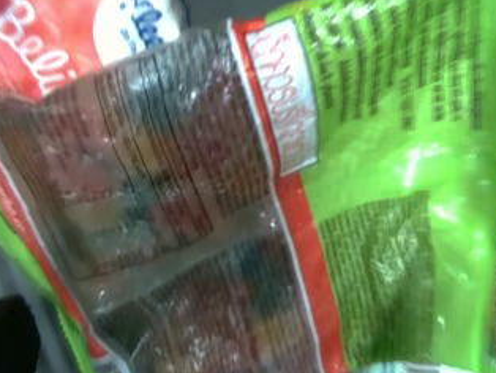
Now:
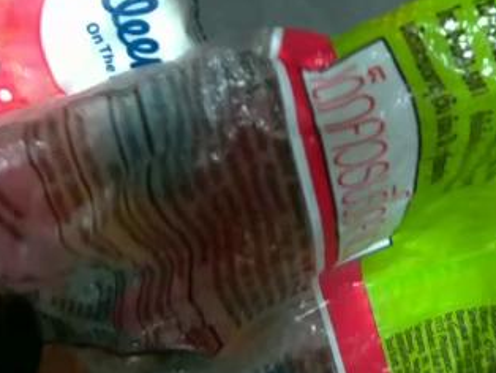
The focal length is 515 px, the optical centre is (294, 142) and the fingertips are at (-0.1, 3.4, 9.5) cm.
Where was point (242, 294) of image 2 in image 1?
[228, 195]
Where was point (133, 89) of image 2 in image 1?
[152, 56]
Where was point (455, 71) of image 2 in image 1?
[329, 37]
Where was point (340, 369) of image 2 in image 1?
[290, 243]
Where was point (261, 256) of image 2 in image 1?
[233, 160]
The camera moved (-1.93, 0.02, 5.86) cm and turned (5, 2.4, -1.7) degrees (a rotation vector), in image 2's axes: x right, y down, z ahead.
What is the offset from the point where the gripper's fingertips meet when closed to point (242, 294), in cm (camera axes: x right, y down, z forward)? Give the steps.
Same point in image 1: (228, 195)
Lens distortion: small
With the camera's turn undone = (228, 195) rotated by (-5, -2.4, 1.7) degrees = (203, 239)
Parallax in y = 239 − 294 = -55 px
Pixels from centre = 239 − 142 = 97 px
Depth = (focal length × move down − pixels from centre × move ahead) ÷ parallax = (515 × 0.02 − 97 × 5.86) ÷ (-55) = (10.3 − 568.42) ÷ (-55) = -558.12 ÷ (-55) = 10.1 cm
Right of the camera = (x − centre x) × depth ÷ focal length = (242 − 294) × 10.1 ÷ 515 = -1.0 cm
Down from the camera = (y − centre y) × depth ÷ focal length = (294 − 142) × 10.1 ÷ 515 = 3.0 cm
Offset = (right, down, depth) − fingertips = (-1.0, 3.0, 10.1) − (-0.1, 3.4, 9.5) = (-0.9, -0.4, 0.6) cm
Between the fingers? maybe
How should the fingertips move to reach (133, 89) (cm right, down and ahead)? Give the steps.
Same point in image 1: (152, 56)
Lens distortion: small
With the camera's turn undone = (152, 56) rotated by (-5, -2.4, 1.7) degrees = (132, 96)
Parallax in y = 96 − 89 = 7 px, too small to triangulate
Estimated depth ≈ 7.7 cm
Right of the camera = (x − centre x) × depth ÷ focal length = (133 − 294) × 7.7 ÷ 515 = -2.4 cm
Down from the camera = (y − centre y) × depth ÷ focal length = (89 − 142) × 7.7 ÷ 515 = -0.8 cm
Offset = (right, down, depth) − fingertips = (-2.4, -0.8, 7.7) − (-0.1, 3.4, 9.5) = (-2.3, -4.2, -1.8) cm
Between the fingers? no
